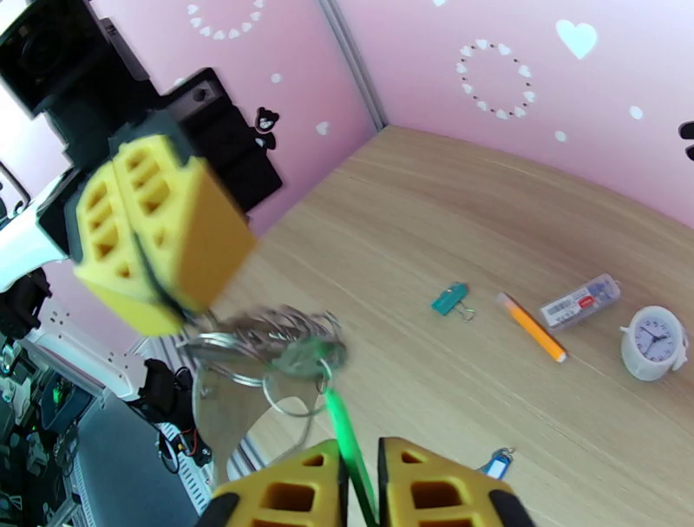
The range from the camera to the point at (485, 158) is 69.0 cm.
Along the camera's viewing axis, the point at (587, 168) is 54.7 cm out.
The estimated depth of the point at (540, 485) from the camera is 31.4 cm.
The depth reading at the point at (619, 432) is 30.6 cm.
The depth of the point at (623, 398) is 32.8 cm.
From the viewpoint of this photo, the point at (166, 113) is 10.1 cm away.
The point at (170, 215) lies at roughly 8.1 cm from the camera.
